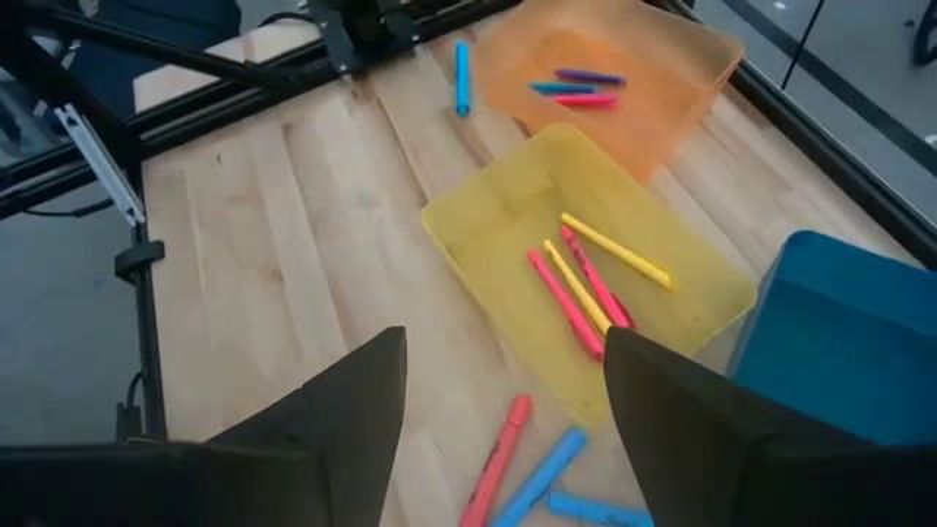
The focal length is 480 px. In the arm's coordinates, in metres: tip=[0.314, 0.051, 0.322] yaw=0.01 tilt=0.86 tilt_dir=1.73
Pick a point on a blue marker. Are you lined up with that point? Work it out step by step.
Blue marker: at (571, 444)
Where the gripper would land if lowered vertically: (544, 471)
Offset right in the picture ≈ 0.024 m
Offset up in the picture ≈ 0.021 m
Picture right, in the arm's axes = (cos(yaw), sin(yaw)) = (cos(0.01), sin(0.01)) = (1.000, 0.010)
Picture up, in the arm's axes = (-sin(yaw), cos(yaw)) = (-0.010, 1.000)
Move = offset right * picture right + offset up * picture up = 0.024 * (1.000, 0.010) + 0.021 * (-0.010, 1.000) = (0.024, 0.021) m
New position = tip + move = (0.314, 0.051) + (0.024, 0.021) = (0.338, 0.072) m
Distance to move = sqrt(0.024^2 + 0.021^2) = 0.032 m
Lined up (within 0.02 m)? 0.032 >= 0.02, so no
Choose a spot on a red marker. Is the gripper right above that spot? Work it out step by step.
Red marker: at (521, 404)
Where the gripper would land if lowered vertically: (544, 471)
Offset right in the picture ≈ -0.015 m
Offset up in the picture ≈ 0.055 m
Picture right, in the arm's axes = (cos(yaw), sin(yaw)) = (cos(0.01), sin(0.01)) = (1.000, 0.010)
Picture up, in the arm's axes = (-sin(yaw), cos(yaw)) = (-0.010, 1.000)
Move = offset right * picture right + offset up * picture up = -0.015 * (1.000, 0.010) + 0.055 * (-0.010, 1.000) = (-0.016, 0.055) m
New position = tip + move = (0.314, 0.051) + (-0.016, 0.055) = (0.298, 0.106) m
Distance to move = sqrt((-0.016)^2 + 0.055^2) = 0.057 m
Lined up (within 0.02 m)? 0.057 >= 0.02, so no
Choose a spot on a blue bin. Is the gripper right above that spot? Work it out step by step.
Blue bin: at (835, 356)
Where the gripper would land if lowered vertically: (544, 471)
Offset right in the picture ≈ 0.259 m
Offset up in the picture ≈ 0.090 m
Picture right, in the arm's axes = (cos(yaw), sin(yaw)) = (cos(0.01), sin(0.01)) = (1.000, 0.010)
Picture up, in the arm's axes = (-sin(yaw), cos(yaw)) = (-0.010, 1.000)
Move = offset right * picture right + offset up * picture up = 0.259 * (1.000, 0.010) + 0.090 * (-0.010, 1.000) = (0.258, 0.093) m
New position = tip + move = (0.314, 0.051) + (0.258, 0.093) = (0.572, 0.144) m
Distance to move = sqrt(0.258^2 + 0.093^2) = 0.274 m
Lined up (within 0.02 m)? 0.274 >= 0.02, so no
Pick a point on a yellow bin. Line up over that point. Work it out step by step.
Yellow bin: at (492, 220)
Where the gripper would land if lowered vertically: (544, 471)
Offset right in the picture ≈ -0.038 m
Offset up in the picture ≈ 0.258 m
Picture right, in the arm's axes = (cos(yaw), sin(yaw)) = (cos(0.01), sin(0.01)) = (1.000, 0.010)
Picture up, in the arm's axes = (-sin(yaw), cos(yaw)) = (-0.010, 1.000)
Move = offset right * picture right + offset up * picture up = -0.038 * (1.000, 0.010) + 0.258 * (-0.010, 1.000) = (-0.041, 0.258) m
New position = tip + move = (0.314, 0.051) + (-0.041, 0.258) = (0.273, 0.309) m
Distance to move = sqrt((-0.041)^2 + 0.258^2) = 0.261 m
Already lined up (within 0.02 m)? 0.261 >= 0.02, so no
